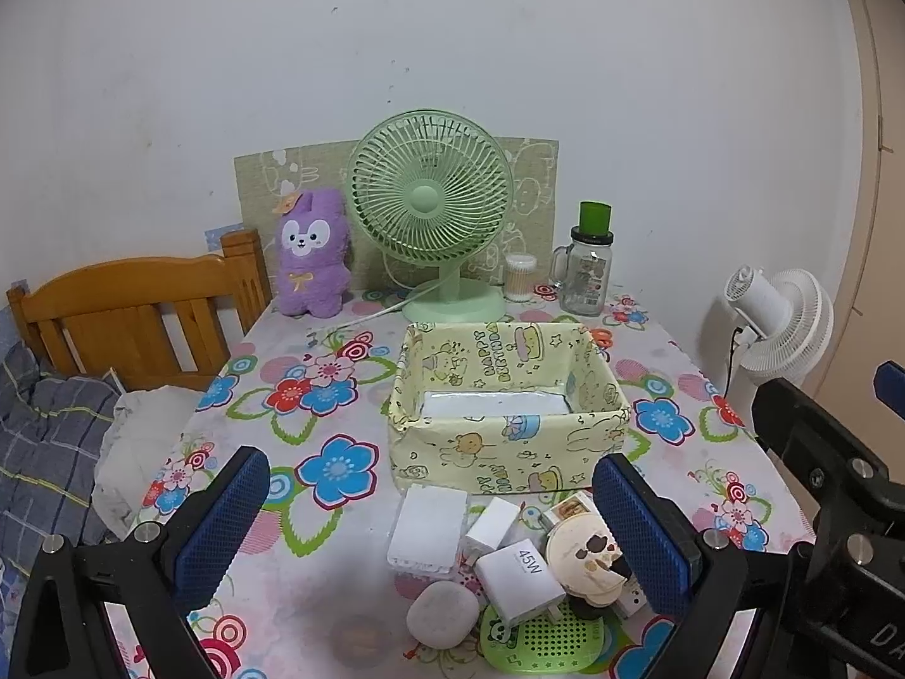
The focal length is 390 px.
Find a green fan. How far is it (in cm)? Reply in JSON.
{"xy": [429, 180], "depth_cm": 44.6}
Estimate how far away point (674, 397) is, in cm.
43.3
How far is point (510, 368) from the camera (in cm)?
43.5
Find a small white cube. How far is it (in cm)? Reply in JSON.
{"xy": [520, 586], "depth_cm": 22.6}
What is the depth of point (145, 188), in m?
0.614
